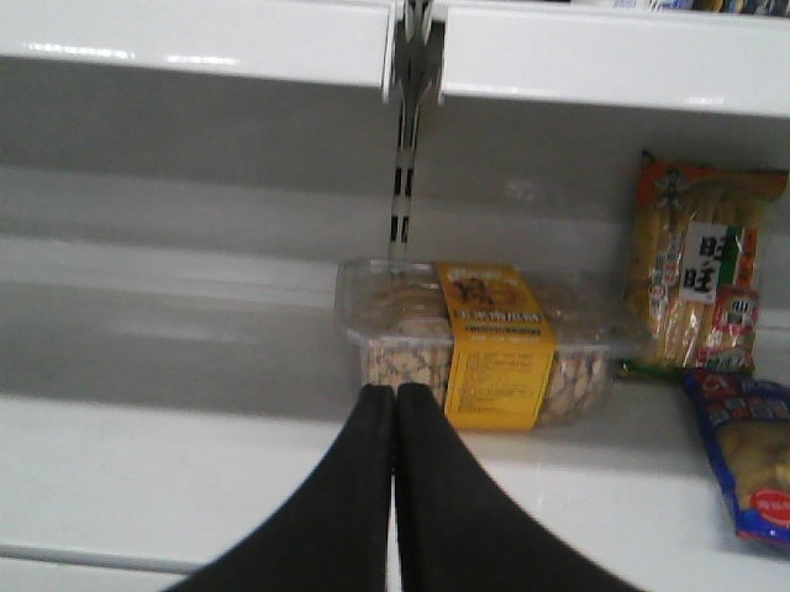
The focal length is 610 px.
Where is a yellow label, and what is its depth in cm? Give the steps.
Position in the image: (503, 352)
Edge pixels: (454, 347), (554, 341)
Apparent size = √((554 − 454)² + (347 − 341)²) = 100 px
True size ≈ 7.0 cm
Depth = focal length × true size ÷ apparent size = 610 × 7.0 ÷ 100 = 42.7 cm
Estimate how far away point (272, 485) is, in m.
0.409
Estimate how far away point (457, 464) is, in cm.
8.7
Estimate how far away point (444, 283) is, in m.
0.505
